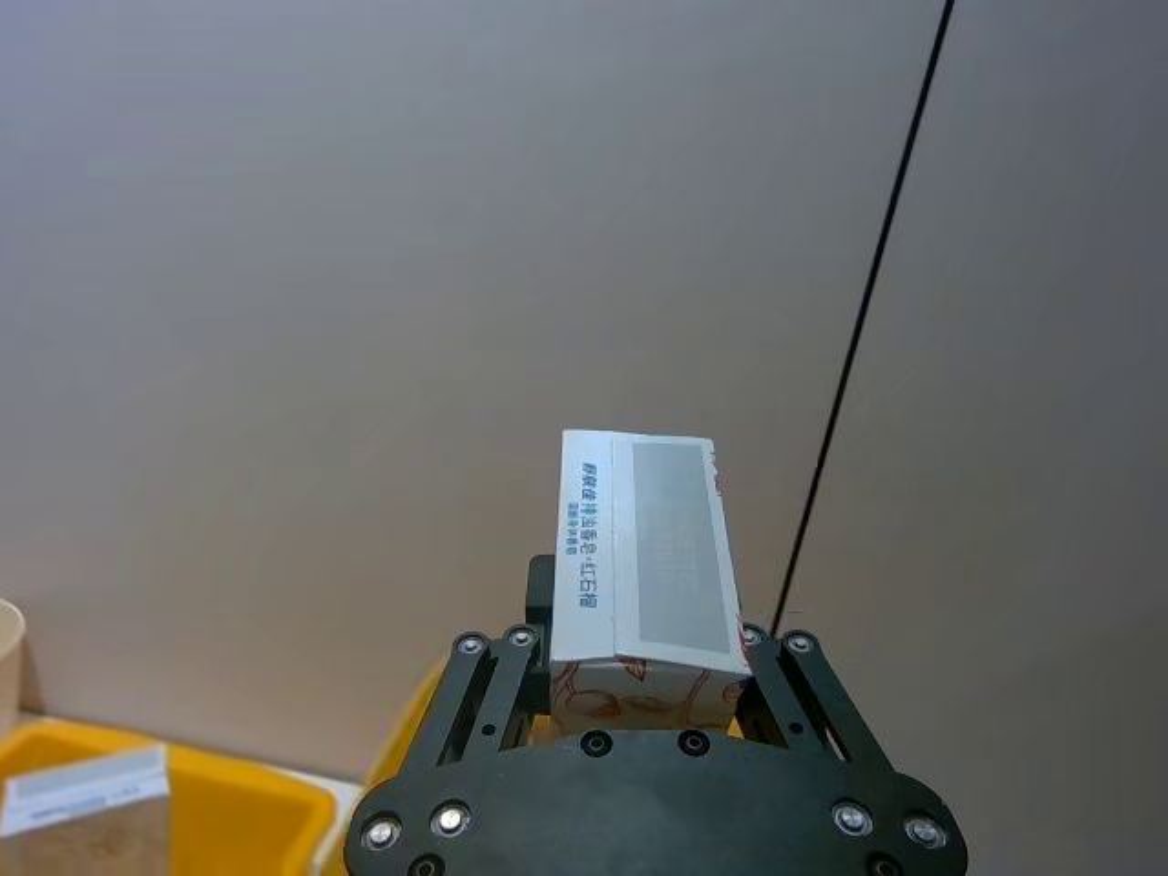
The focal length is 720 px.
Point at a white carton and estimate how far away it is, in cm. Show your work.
Position in the image: (646, 625)
Edge pixels: (555, 582), (732, 576)
Size in the image = √((732 − 555)² + (582 − 576)²) = 177 px
Real size ≈ 3.5 cm
Depth = focal length × real size ÷ size in the image = 720 × 3.5 ÷ 177 = 14.2 cm
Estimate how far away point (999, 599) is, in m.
0.40
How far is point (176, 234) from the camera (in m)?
0.38
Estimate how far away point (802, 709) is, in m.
0.14
